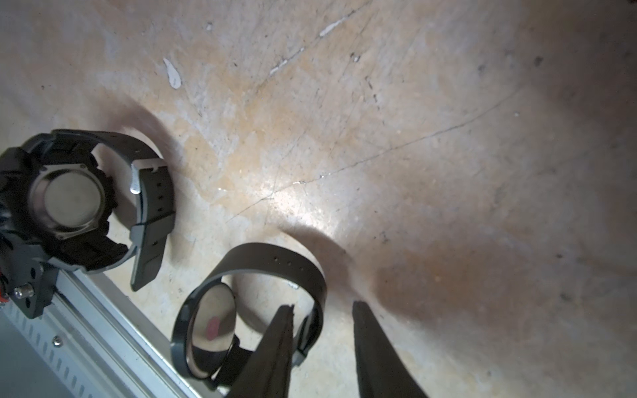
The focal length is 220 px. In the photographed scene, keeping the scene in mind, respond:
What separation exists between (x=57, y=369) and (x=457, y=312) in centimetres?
34.6

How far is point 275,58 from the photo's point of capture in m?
0.10

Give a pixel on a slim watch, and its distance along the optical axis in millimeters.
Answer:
[210,327], 110 millimeters

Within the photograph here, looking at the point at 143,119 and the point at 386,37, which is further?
the point at 143,119

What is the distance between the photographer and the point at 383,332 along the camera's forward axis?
0.246 ft

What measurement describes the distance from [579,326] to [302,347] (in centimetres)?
11.1

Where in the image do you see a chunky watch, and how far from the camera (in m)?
[68, 200], 0.123 m

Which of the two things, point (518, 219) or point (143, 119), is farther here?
point (143, 119)

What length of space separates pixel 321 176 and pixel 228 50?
0.07m

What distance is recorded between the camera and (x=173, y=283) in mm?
150

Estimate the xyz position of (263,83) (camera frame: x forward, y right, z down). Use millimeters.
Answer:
(108, -27, -51)

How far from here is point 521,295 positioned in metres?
0.09

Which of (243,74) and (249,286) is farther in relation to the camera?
(249,286)

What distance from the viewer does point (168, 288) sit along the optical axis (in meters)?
0.15

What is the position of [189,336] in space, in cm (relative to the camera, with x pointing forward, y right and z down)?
(9.8, -5.7, 5.8)

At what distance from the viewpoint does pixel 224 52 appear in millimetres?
111

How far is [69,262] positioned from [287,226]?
118 millimetres

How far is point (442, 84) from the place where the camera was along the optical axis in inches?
3.40

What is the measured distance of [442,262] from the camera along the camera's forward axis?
97 mm
